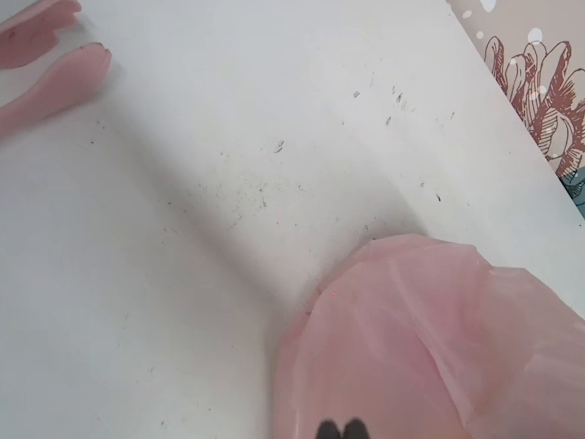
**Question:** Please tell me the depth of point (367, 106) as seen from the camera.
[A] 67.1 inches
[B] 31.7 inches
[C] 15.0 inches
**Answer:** [C] 15.0 inches

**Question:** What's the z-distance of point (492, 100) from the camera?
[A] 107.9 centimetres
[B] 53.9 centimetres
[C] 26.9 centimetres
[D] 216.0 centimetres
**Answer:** [B] 53.9 centimetres

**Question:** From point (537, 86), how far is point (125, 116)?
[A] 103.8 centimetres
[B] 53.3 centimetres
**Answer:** [B] 53.3 centimetres

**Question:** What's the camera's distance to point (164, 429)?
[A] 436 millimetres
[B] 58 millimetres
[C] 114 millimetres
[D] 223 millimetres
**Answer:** [D] 223 millimetres

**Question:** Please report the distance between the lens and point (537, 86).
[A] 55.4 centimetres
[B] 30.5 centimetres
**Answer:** [A] 55.4 centimetres

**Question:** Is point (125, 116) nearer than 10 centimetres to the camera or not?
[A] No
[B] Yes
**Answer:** [A] No

